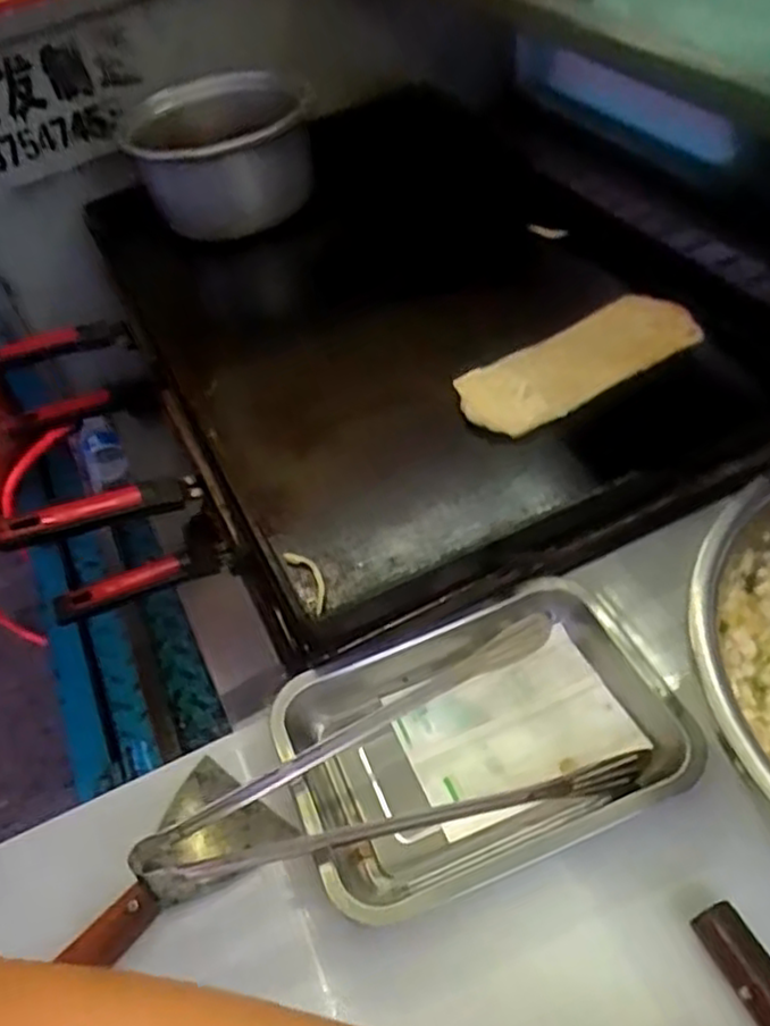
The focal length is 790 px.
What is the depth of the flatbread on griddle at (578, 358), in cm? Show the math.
Opposite edges: (465, 418), (687, 309)
Physical size ≈ 22.8 cm
Size in pixels = √((687 - 465)² + (418 - 309)²) = 247 px
Depth = focal length · physical size / size in pixels = 790 · 22.8 / 247 = 72.9 cm
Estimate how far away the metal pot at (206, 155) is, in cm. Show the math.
Opposite edges: (122, 146), (310, 146)
Physical size ≈ 24.4 cm
Size in pixels = 310 - 122 = 188 px
Depth = focal length · physical size / size in pixels = 790 · 24.4 / 188 = 102.5 cm
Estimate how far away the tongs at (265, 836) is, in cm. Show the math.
Opposite edges: (130, 867), (551, 635)
Physical size ≈ 32.0 cm
Size in pixels = √((551 - 130)² + (867 - 635)²) = 481 px
Depth = focal length · physical size / size in pixels = 790 · 32.0 / 481 = 52.6 cm
